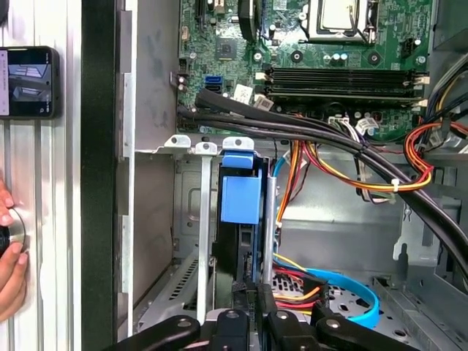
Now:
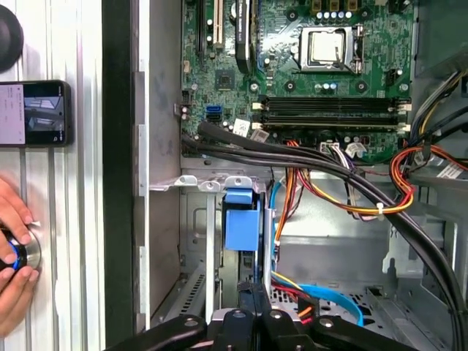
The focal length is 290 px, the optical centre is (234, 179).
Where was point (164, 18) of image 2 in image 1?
out of view
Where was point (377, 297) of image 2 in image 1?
[385, 287]
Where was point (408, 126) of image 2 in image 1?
[425, 100]
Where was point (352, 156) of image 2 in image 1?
[362, 134]
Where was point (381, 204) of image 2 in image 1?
[396, 180]
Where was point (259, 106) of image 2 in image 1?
[262, 76]
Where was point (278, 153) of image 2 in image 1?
[283, 124]
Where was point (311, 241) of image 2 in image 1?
[315, 226]
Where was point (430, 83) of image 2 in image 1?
[449, 57]
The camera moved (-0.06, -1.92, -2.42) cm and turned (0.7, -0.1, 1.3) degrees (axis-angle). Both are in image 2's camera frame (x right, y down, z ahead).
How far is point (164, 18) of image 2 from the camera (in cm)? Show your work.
Same point in image 1: out of view, so can't triangulate
Depth by eye: about 26.9 cm
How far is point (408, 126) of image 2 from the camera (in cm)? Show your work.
Same point in image 1: (425, 100)
Lens distortion: small
Without the rotation = (425, 100) rotated by (-0.7, 0.1, -1.3) degrees = (423, 99)
Disparity in y = 99 - 126 = -27 px
Pixels from centre = 99 - 179 = -80 px
Depth = (focal length * move down - pixels from centre * move ahead) / disparity = (290 * (-1.92) - (-80) * (-2.42)) / (-27) = (-556.8 - 193.6) / (-27) = -750.4 / (-27) = 27.8 cm
